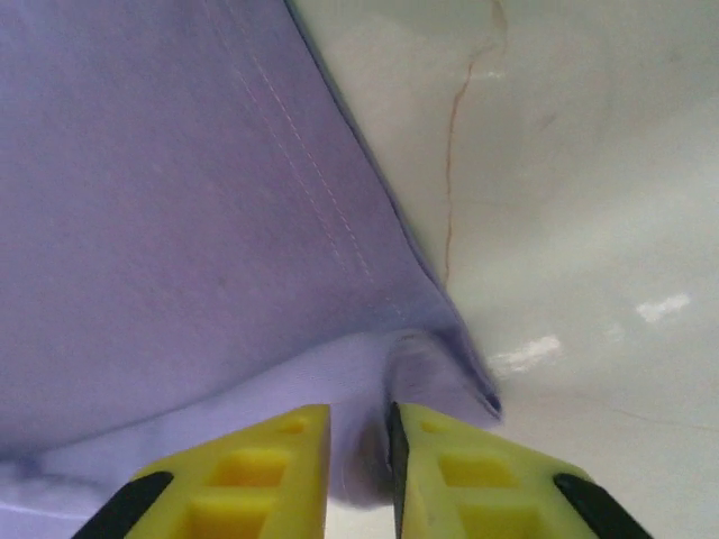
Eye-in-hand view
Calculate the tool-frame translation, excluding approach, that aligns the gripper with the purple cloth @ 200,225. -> It's 5.3 centimetres left and 2.1 centimetres up.
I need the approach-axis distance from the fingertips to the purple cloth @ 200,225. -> The purple cloth @ 200,225: 6.5 centimetres.
